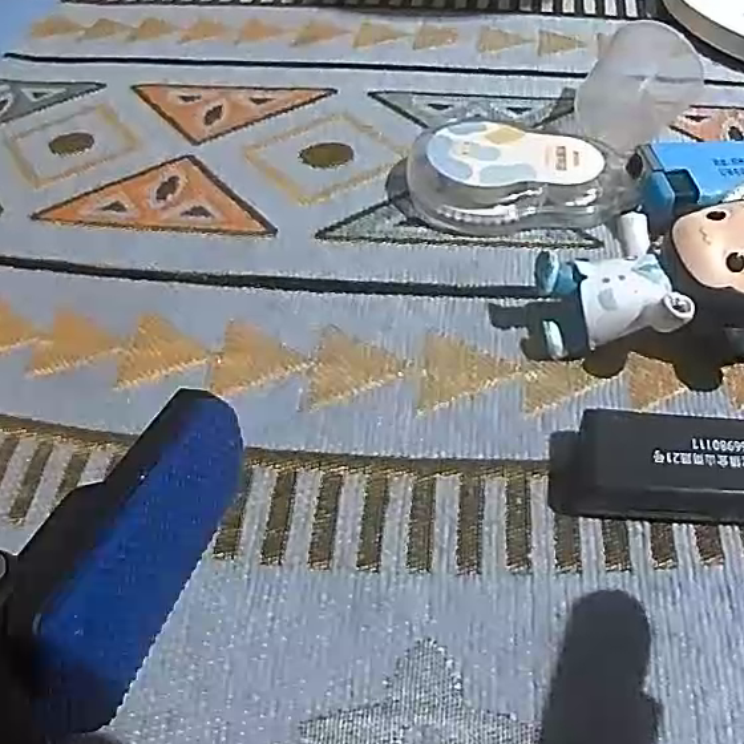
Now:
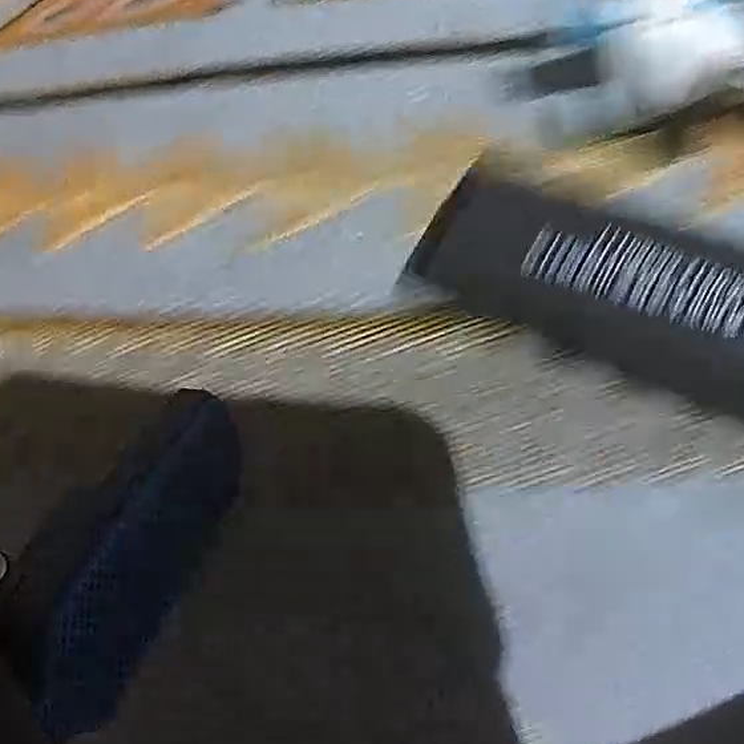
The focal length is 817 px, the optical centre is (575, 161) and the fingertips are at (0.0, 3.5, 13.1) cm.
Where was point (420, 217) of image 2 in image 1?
[432, 397]
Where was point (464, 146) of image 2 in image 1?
[462, 355]
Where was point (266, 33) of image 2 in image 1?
[303, 258]
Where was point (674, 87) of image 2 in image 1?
[606, 325]
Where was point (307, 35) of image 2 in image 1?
[337, 264]
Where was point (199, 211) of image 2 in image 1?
[259, 376]
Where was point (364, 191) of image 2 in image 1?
[392, 377]
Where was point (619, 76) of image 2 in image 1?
[568, 316]
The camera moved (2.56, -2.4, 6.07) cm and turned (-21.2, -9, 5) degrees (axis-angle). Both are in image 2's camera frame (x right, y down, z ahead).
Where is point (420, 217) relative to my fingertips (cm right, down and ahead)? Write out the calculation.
Match in image 1: (432, 397)
Lens distortion: small
Corrected for the turn = (432, 397) rotated by (21.2, 9, -5) degrees = (573, 92)
Parallax in x = 573 - 420 = 153 px
Pixels from centre = 573 - 575 = -2 px
Depth = (focal length * move right - pixels from centre * move ahead) / parallax = (817 * 2.56 - (-2) * 6.07) / 153 = (2091.52 - (-12.14)) / 153 = 2103.66 / 153 = 13.7 cm
Right of the camera = (x - centre x) * depth / focal length = (420 - 575) * 13.7 / 817 = -2.6 cm
Down from the camera = (y - centre y) * depth / focal length = (217 - 161) * 13.7 / 817 = 0.9 cm
Offset = (right, down, depth) - fingertips = (-2.6, 0.9, 13.7) - (0.0, 3.5, 13.1) = (-2.6, -2.6, 0.6) cm
Between the fingers? no
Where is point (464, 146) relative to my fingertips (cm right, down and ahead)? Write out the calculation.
Match in image 1: (462, 355)
Lens distortion: small
Corrected for the turn = (462, 355) rotated by (21.2, 9, -5) degrees = (597, 51)
Parallax in x = 597 - 464 = 133 px
Pixels from centre = 597 - 575 = 22 px
Depth = (focal length * move right - pixels from centre * move ahead) / parallax = (817 * 2.56 - 22 * 6.07) / 133 = (2091.52 - 133.54) / 133 = 1957.98 / 133 = 14.7 cm
Right of the camera = (x - centre x) * depth / focal length = (464 - 575) * 14.7 / 817 = -2.0 cm
Down from the camera = (y - centre y) * depth / focal length = (146 - 161) * 14.7 / 817 = -0.3 cm
Offset = (right, down, depth) - fingertips = (-2.0, -0.3, 14.7) - (0.0, 3.5, 13.1) = (-2.0, -3.8, 1.6) cm
Between the fingers? no
